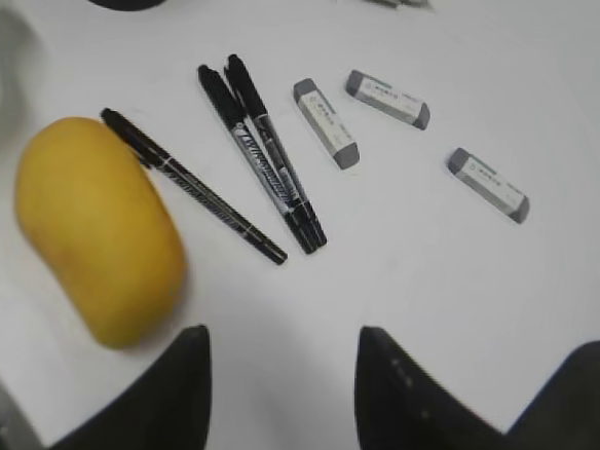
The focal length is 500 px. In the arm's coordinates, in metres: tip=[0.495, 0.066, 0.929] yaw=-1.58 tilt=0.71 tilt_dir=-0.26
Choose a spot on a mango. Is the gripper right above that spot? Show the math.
Mango: at (98, 241)
Where the gripper would land: (214, 386)
Offset right in the image: about -0.060 m
Offset up in the image: about 0.060 m
Image right, in the arm's axes = (cos(yaw), sin(yaw)) = (cos(-1.58), sin(-1.58)) = (-0.009, -1.000)
Image up, in the arm's axes = (-sin(yaw), cos(yaw)) = (1.000, -0.009)
Move = offset right * image right + offset up * image up = -0.060 * (-0.009, -1.000) + 0.060 * (1.000, -0.009) = (0.061, 0.059) m
New position = tip + move = (0.495, 0.066) + (0.061, 0.059) = (0.556, 0.125) m
Length of the move = sqrt(0.061^2 + 0.059^2) = 0.085 m
Lined up (within 0.02 m)? 0.085 >= 0.02, so no
